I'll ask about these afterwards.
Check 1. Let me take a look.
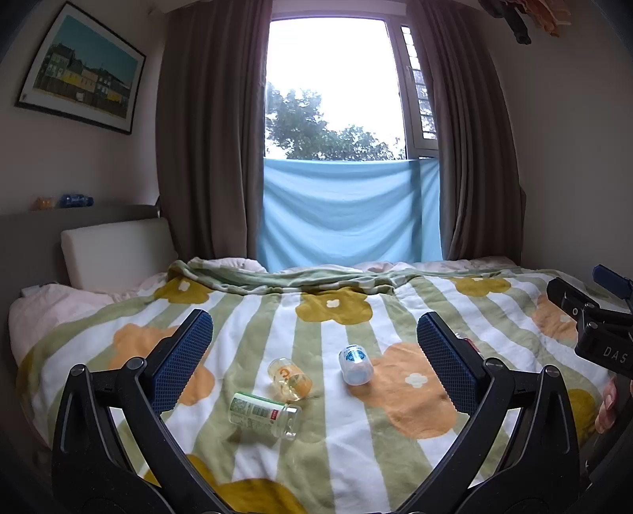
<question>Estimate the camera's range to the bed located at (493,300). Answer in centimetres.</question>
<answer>Depth: 65.8 centimetres.</answer>
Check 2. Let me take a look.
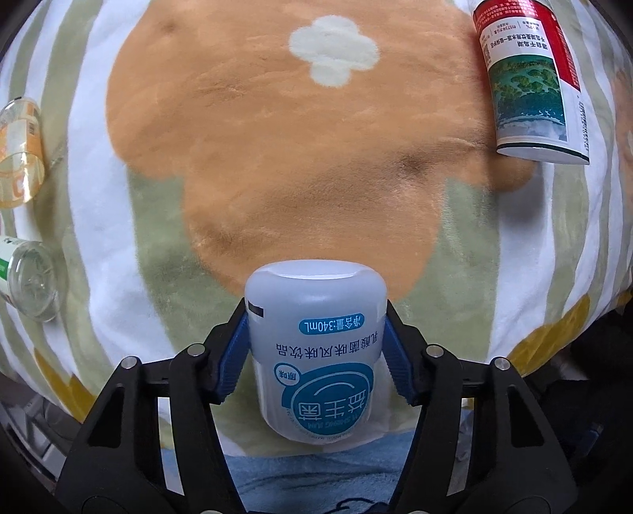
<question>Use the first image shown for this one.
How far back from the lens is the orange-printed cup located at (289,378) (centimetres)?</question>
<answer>38.7 centimetres, roughly.</answer>
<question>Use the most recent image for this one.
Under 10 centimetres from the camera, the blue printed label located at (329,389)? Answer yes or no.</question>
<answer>Yes.</answer>
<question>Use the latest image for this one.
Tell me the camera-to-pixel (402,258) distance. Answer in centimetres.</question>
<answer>That's 10.4 centimetres.</answer>
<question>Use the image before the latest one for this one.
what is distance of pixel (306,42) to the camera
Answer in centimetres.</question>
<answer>It's roughly 116.1 centimetres from the lens.</answer>
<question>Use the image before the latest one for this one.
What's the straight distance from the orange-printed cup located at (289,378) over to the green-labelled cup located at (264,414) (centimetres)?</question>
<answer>10.5 centimetres or so.</answer>
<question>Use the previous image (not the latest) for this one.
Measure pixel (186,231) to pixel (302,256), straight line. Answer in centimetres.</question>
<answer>My estimate is 60.6 centimetres.</answer>
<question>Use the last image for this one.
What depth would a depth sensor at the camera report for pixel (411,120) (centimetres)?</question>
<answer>8.8 centimetres.</answer>
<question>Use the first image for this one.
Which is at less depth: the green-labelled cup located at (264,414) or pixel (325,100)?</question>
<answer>The green-labelled cup located at (264,414) is in front.</answer>
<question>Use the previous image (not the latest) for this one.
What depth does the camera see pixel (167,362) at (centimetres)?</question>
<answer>Looks like 7.0 centimetres.</answer>
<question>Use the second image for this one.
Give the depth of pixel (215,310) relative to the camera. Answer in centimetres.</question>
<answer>Maybe 10.4 centimetres.</answer>
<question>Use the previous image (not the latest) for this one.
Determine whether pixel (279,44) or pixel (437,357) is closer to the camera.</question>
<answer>I'd say pixel (437,357).</answer>
